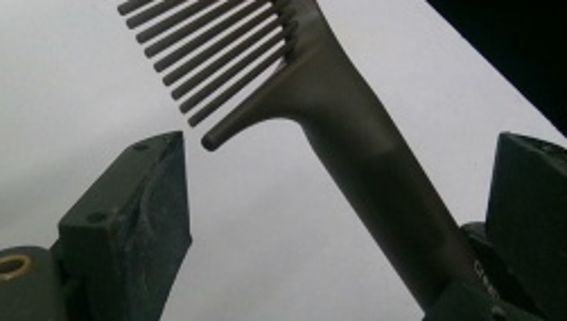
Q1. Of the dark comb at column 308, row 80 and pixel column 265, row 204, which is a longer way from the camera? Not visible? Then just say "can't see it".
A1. pixel column 265, row 204

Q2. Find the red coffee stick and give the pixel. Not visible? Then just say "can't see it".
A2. can't see it

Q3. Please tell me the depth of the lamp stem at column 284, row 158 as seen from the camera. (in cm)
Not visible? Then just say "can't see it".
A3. can't see it

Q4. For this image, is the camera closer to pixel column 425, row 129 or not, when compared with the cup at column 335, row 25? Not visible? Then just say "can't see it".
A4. can't see it

